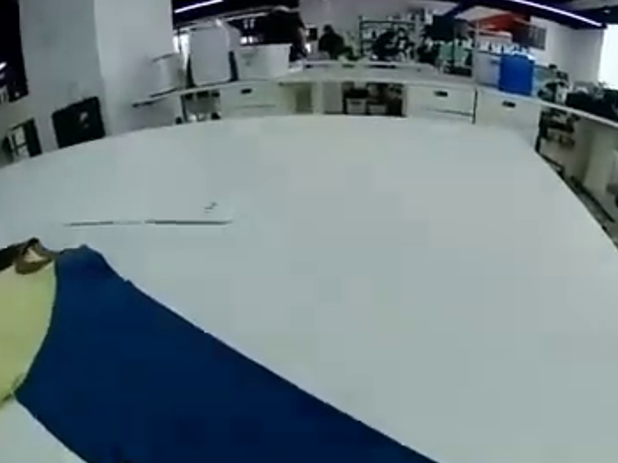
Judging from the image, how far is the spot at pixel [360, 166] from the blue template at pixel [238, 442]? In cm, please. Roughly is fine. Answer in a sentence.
I get 43 cm.

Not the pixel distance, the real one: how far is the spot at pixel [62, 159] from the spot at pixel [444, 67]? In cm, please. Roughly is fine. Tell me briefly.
About 509 cm, straight-line.

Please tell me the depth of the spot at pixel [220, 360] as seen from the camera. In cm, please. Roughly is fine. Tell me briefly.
Looks like 22 cm.

